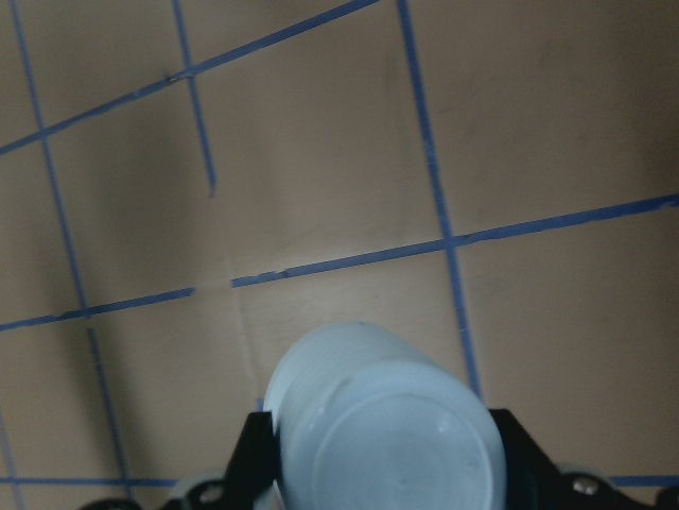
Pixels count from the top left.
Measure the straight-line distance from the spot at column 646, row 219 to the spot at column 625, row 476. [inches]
about 9.1 in
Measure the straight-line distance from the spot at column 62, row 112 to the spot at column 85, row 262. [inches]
about 7.6 in
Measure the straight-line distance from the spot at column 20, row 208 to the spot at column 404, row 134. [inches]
about 21.4 in
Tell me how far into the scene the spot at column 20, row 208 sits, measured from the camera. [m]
about 0.673 m
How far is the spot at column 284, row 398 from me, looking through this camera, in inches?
about 5.9 in
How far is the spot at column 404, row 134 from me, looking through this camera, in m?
about 0.466 m
